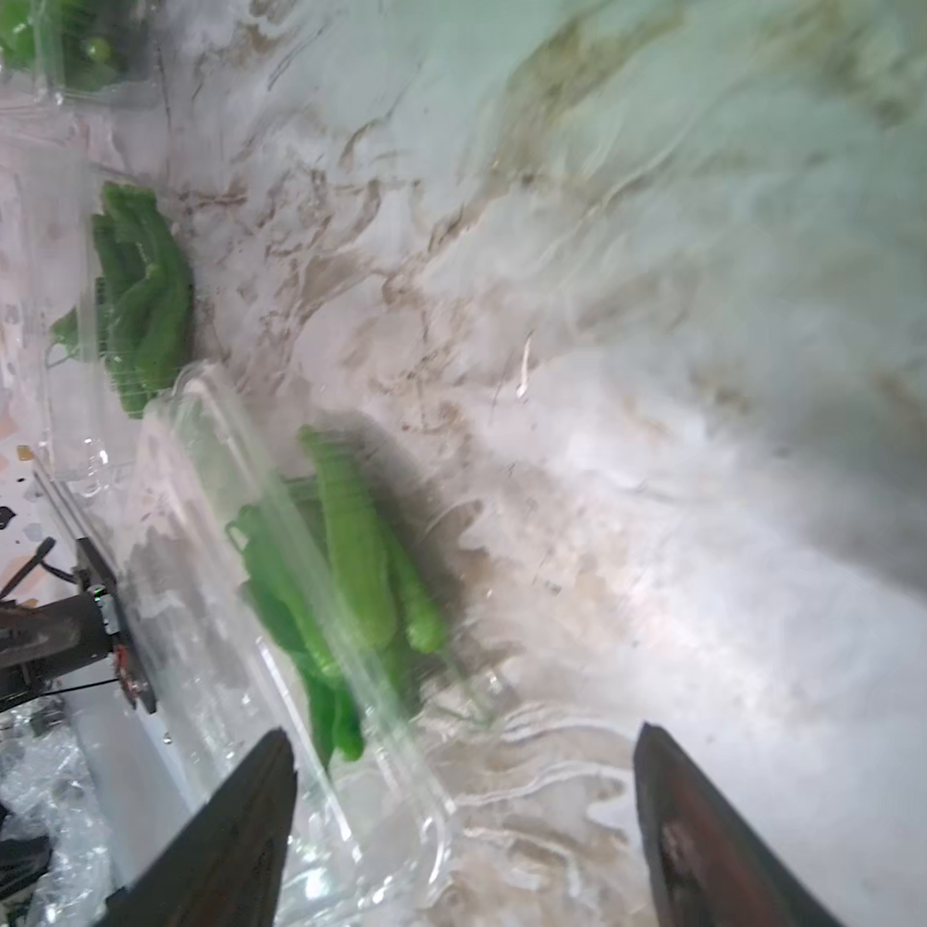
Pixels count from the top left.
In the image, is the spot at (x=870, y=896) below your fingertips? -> yes
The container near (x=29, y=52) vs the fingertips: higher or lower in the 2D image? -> higher
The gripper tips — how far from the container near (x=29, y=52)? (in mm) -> 406mm
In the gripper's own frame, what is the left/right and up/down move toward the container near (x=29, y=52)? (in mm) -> 245mm to the left, then 148mm up
